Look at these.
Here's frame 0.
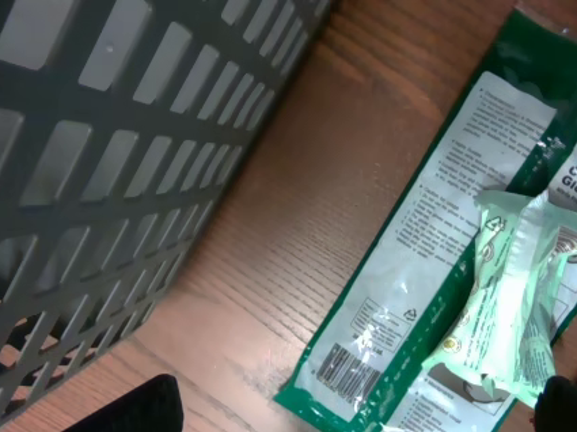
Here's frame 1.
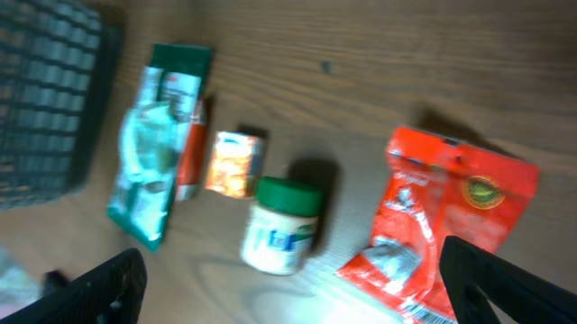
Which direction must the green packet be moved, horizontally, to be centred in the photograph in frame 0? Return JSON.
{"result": "left"}
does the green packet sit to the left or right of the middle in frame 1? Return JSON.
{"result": "left"}
